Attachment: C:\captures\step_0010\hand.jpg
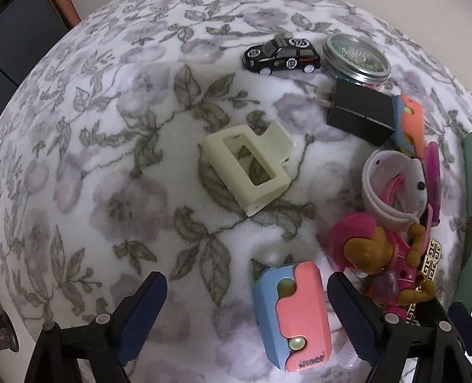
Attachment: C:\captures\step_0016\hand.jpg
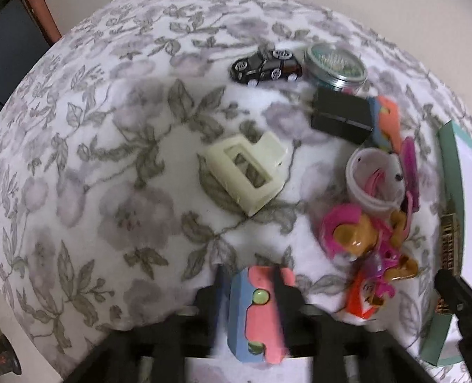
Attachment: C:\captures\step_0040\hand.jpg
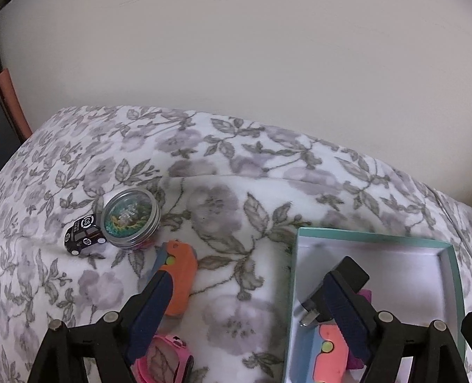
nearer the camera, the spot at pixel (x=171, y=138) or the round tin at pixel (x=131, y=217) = The round tin at pixel (x=131, y=217).
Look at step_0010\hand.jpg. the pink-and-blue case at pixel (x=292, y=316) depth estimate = 0.10 meters.
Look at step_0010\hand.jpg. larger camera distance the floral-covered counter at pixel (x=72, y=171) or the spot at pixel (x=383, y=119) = The floral-covered counter at pixel (x=72, y=171).
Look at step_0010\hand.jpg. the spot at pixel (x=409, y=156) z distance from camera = 0.13 meters.
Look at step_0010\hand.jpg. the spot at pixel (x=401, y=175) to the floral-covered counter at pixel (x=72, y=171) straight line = 0.29 meters.
